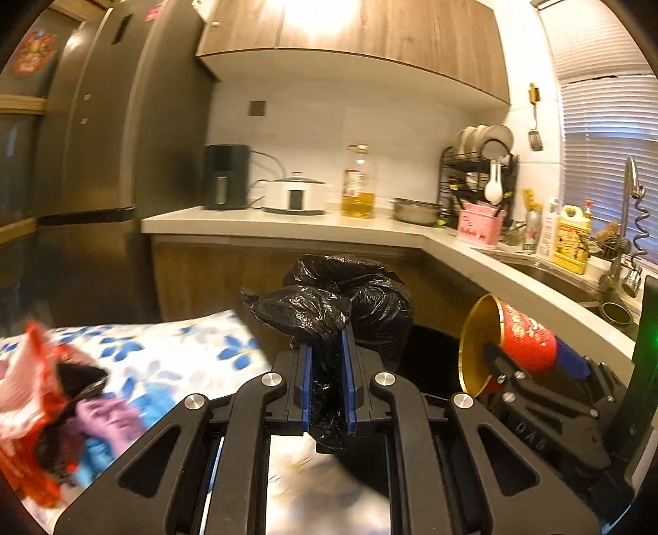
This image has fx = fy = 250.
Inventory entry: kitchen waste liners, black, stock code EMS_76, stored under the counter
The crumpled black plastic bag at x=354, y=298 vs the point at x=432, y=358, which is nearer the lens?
crumpled black plastic bag
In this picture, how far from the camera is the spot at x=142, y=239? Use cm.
73.1
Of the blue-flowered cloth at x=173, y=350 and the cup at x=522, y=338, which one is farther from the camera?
blue-flowered cloth
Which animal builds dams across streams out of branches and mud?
The beaver
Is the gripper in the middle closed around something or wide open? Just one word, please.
Closed
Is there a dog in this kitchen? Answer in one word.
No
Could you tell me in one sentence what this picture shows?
A gripper holds a crumpled black plastic bag in a kitchen, with a flower-patterned cloth on the left, a red tub on the right and a counter with a sink behind.
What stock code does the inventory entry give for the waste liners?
The stock code is EMS_76.
